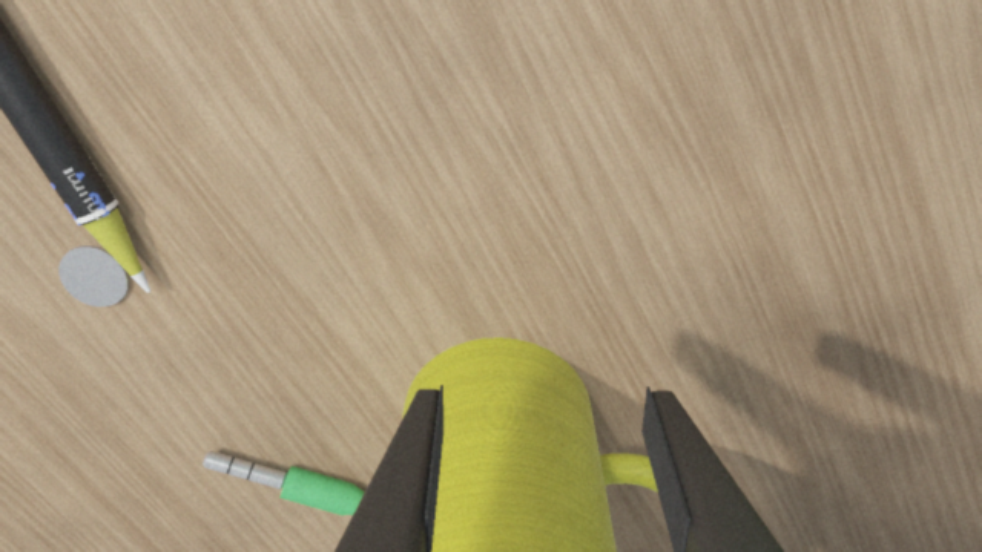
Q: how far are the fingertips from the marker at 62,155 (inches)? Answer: about 6.4in
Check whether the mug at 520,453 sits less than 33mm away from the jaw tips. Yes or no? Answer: no
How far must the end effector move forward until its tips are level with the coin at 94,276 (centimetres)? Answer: about 9.7cm
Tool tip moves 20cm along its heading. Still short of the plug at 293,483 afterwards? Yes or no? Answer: no
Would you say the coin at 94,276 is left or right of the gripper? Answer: left
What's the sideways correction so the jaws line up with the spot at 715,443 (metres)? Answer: 0.072m to the right
